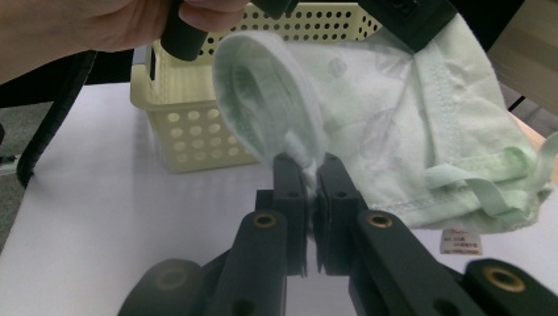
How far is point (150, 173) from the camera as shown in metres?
0.269

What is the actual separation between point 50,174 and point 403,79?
0.982ft

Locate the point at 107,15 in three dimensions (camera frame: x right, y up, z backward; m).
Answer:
(-0.087, 0.072, -0.144)

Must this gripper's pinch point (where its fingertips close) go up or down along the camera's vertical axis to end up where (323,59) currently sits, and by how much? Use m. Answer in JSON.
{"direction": "up", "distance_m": 0.047}

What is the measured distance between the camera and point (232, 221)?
0.785 ft

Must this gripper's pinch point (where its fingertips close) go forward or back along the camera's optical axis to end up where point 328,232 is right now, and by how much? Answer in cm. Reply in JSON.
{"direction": "back", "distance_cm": 3.5}

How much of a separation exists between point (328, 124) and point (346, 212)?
0.153 feet

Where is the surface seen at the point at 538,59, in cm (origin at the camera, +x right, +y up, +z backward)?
(105.7, 39.7, -115.6)

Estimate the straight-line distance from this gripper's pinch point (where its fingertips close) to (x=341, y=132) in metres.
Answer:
0.023

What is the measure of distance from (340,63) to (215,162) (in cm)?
17.5

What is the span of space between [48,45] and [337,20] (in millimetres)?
350

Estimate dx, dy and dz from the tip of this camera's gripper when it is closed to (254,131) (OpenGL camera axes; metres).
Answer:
(-0.019, 0.018, -0.013)

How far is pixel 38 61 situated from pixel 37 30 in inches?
0.89

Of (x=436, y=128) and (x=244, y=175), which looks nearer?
(x=436, y=128)

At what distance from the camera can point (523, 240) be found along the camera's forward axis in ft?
0.808

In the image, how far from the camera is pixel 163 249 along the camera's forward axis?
0.219m

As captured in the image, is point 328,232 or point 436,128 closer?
point 328,232

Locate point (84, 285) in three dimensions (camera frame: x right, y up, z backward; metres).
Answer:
(-0.135, -0.089, -0.197)

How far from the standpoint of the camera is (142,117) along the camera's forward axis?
0.321 m

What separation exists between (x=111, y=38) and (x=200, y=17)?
0.165 feet

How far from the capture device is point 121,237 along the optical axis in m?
0.223

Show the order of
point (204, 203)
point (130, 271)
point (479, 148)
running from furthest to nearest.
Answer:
1. point (204, 203)
2. point (130, 271)
3. point (479, 148)

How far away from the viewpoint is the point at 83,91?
0.346 m

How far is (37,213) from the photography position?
23.2cm

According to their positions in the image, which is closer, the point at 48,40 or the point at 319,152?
the point at 319,152

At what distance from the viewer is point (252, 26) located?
380 millimetres

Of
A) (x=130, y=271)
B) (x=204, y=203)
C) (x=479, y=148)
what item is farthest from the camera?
(x=204, y=203)
